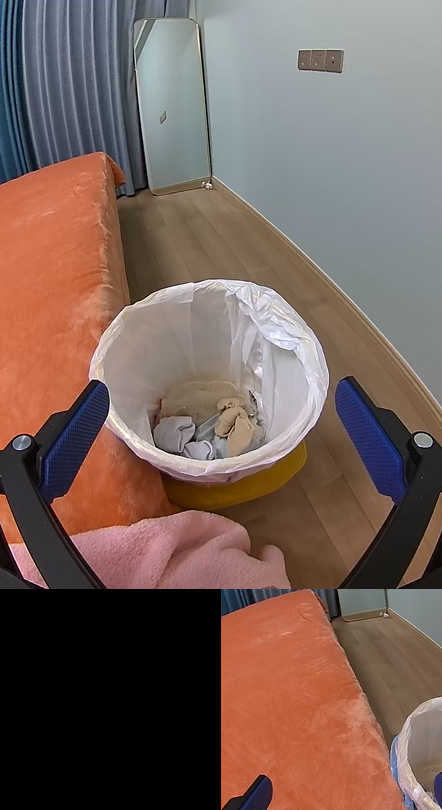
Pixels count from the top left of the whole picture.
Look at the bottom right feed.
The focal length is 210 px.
Q: Is the surface at 323,691 at a shallower depth than the surface at 377,729? True or false?
A: false
Q: closest to cam between the surface at 298,684 and the orange bed at 244,732?
A: the orange bed at 244,732
Q: Check which of the surface at 240,662 and the surface at 434,636 is farther from the camera.
A: the surface at 434,636
Q: Judge whether the surface at 398,684 lies more than 59 cm away from the camera. True or false?
A: true
Q: Give me the range from the camera to the surface at 435,644. I need it in cm.
A: 132.6 cm
